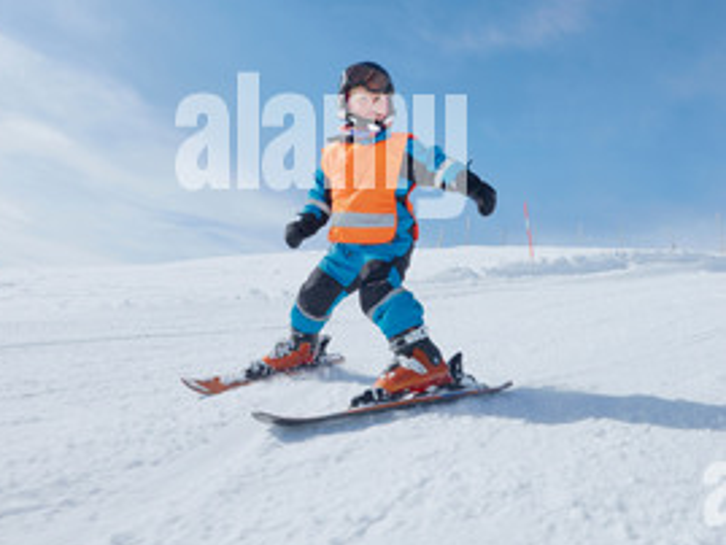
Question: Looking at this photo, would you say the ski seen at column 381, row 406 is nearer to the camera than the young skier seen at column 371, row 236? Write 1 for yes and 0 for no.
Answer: 1

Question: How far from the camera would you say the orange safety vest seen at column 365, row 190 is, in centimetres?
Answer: 247.3 centimetres.

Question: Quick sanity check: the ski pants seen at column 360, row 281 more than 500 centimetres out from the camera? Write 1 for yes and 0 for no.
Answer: 0

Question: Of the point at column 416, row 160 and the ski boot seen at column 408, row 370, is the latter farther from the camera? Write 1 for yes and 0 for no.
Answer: 0

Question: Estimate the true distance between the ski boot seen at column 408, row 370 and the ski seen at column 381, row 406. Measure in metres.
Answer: 0.194 metres.

